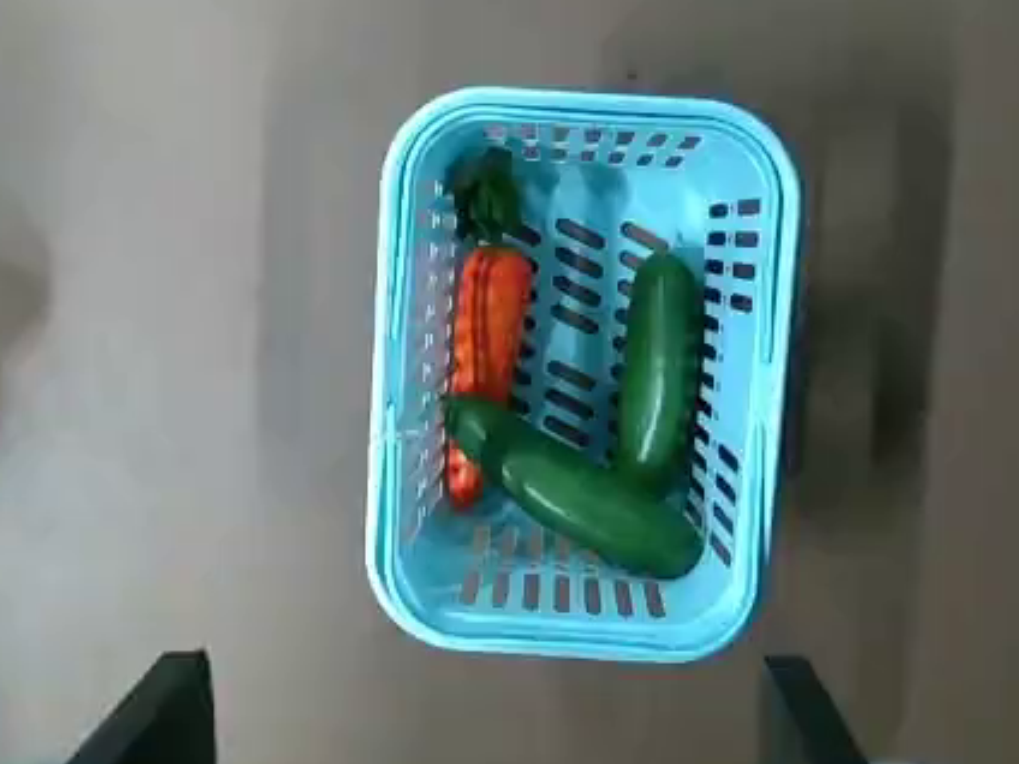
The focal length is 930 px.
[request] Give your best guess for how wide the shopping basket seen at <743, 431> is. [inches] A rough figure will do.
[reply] 8 inches or so.
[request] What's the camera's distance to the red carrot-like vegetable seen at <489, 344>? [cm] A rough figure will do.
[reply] Estimated at 56 centimetres.
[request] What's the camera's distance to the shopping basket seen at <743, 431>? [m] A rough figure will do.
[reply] The shopping basket seen at <743, 431> sits about 0.48 metres away.
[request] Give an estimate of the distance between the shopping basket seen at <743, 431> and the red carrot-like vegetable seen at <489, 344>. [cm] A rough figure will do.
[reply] Around 17 centimetres.
